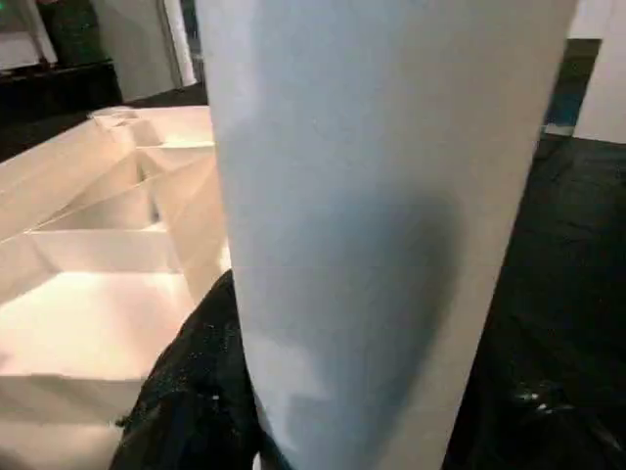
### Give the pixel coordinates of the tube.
x=391, y=196

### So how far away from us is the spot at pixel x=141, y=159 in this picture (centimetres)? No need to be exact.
37

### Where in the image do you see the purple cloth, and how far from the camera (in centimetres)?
Can't see any purple cloth.

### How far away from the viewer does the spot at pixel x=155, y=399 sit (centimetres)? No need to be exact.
7

